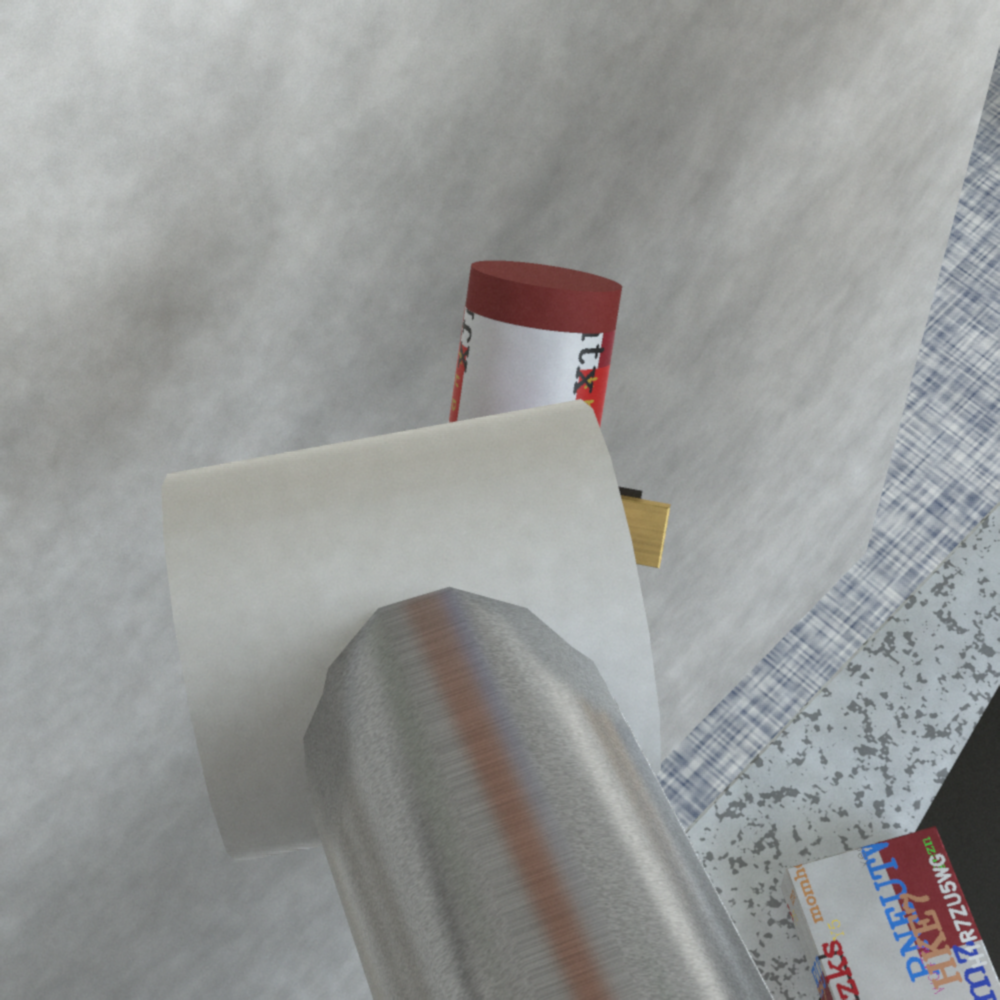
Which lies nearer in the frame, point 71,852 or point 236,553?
point 236,553

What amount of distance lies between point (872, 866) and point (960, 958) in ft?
0.18

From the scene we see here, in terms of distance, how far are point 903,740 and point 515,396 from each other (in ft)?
1.22

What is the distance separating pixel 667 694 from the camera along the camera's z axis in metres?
1.87

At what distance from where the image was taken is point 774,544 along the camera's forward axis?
1826mm

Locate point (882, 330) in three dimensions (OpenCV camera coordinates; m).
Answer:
(0.313, -0.139, 1.667)

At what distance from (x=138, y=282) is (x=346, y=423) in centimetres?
23.3

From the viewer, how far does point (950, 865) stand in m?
0.94

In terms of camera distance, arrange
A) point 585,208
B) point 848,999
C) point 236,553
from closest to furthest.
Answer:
point 236,553, point 848,999, point 585,208

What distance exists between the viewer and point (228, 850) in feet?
1.77

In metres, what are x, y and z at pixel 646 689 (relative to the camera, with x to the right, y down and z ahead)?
(0.038, 0.049, 0.525)

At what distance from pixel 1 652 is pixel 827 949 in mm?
398

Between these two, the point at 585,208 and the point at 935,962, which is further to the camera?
the point at 585,208

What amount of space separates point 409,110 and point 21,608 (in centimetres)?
28.3

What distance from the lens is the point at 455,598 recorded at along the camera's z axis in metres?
0.51

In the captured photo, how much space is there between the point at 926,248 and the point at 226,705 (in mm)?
1206

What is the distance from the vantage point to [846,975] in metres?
0.91

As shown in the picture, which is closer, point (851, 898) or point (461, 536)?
point (461, 536)

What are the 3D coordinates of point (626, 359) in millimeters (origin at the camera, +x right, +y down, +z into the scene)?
(80, -89, 1284)

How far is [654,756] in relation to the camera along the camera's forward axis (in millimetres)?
542

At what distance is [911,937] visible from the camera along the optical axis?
3.022ft

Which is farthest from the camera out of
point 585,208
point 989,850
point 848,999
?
point 585,208

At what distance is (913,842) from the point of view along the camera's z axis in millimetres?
943
